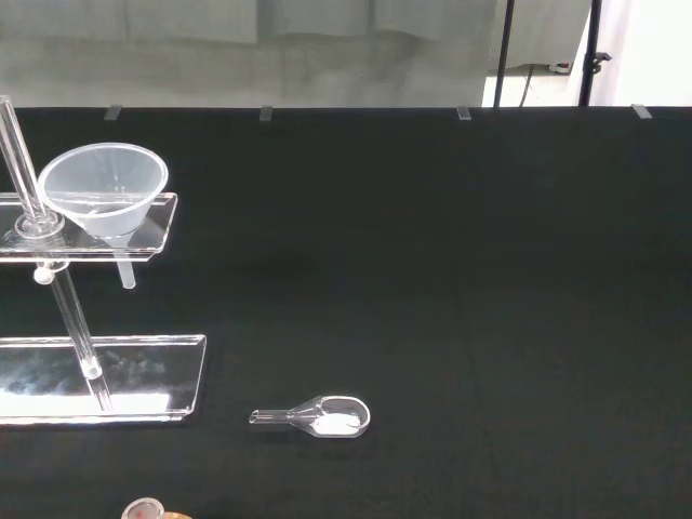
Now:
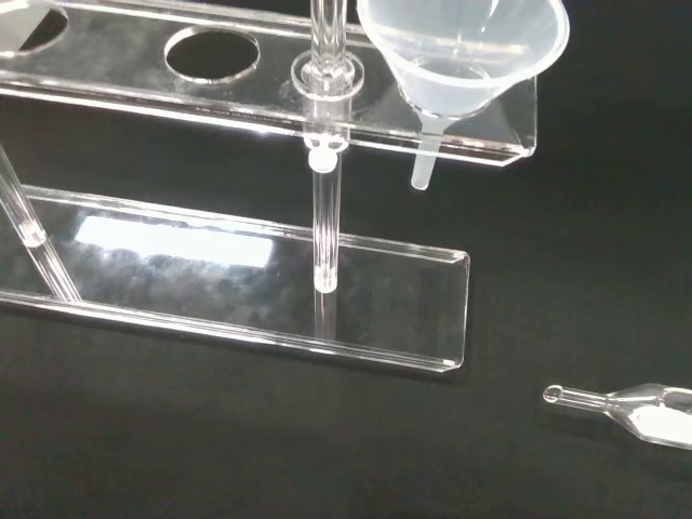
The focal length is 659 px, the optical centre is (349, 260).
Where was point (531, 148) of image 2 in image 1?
[161, 247]
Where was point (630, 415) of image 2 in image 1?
[312, 423]
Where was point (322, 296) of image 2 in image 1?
[89, 382]
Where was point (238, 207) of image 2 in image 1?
[28, 329]
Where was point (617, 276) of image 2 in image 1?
[314, 334]
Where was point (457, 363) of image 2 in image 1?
[190, 410]
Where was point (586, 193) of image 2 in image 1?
[297, 282]
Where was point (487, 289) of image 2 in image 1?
[219, 357]
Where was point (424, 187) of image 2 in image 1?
[133, 286]
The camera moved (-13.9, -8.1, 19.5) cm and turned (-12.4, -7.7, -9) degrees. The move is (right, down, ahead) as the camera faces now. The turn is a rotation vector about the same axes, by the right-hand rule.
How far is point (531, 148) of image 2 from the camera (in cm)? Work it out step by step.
In image 1: (161, 247)
Lens distortion: small
Corrected for the turn = (161, 247) rotated by (12.4, 7.7, 9) degrees = (265, 81)
Disparity in x = 265 - 531 = -266 px
Pixels from centre = 265 - 349 = -84 px
Depth = (focal length * move right - pixels from centre * move ahead) / disparity = (659 * (-13.9) - (-84) * 19.5) / (-266) = (-9160.1 - (-1638)) / (-266) = -7522.1 / (-266) = 28.3 cm
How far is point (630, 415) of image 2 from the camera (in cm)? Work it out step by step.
In image 1: (312, 423)
Lens distortion: small
Corrected for the turn = (312, 423) rotated by (12.4, 7.7, 9) degrees = (387, 277)
Disparity in x = 387 - 630 = -243 px
Pixels from centre = 387 - 349 = 38 px
Depth = (focal length * move right - pixels from centre * move ahead) / disparity = (659 * (-13.9) - 38 * 19.5) / (-243) = (-9160.1 - 741) / (-243) = -9901.1 / (-243) = 40.7 cm
